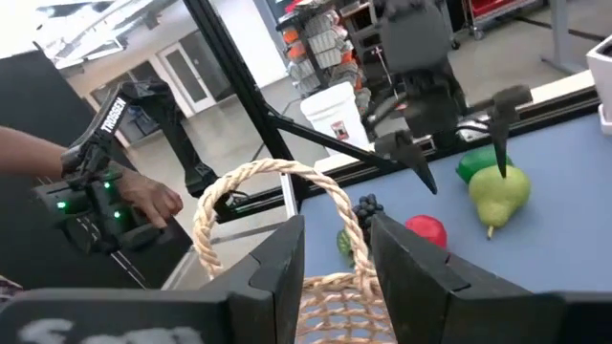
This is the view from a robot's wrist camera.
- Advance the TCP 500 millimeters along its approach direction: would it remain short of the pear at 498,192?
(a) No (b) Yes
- a
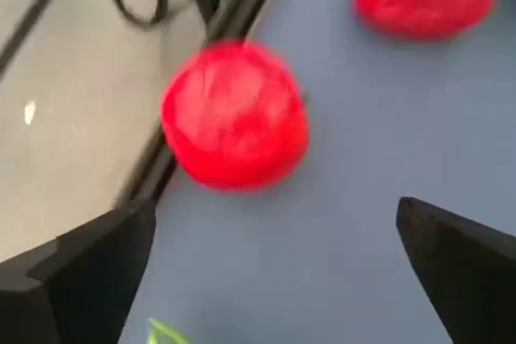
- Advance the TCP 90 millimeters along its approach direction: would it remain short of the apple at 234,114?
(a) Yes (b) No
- b
